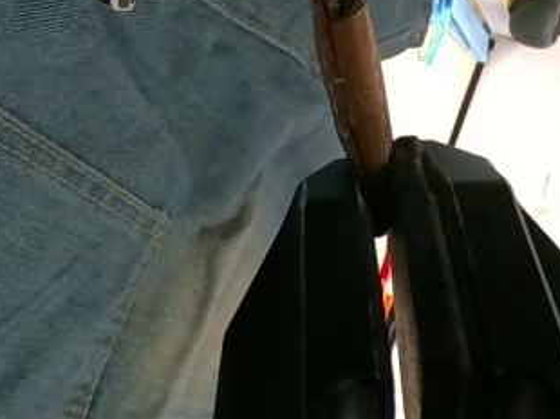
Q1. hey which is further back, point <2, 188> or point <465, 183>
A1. Point <2, 188>

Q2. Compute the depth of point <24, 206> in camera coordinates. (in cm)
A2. 22.8 cm

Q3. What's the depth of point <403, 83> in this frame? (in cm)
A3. 51.3 cm

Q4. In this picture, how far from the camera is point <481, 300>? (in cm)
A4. 6.4 cm

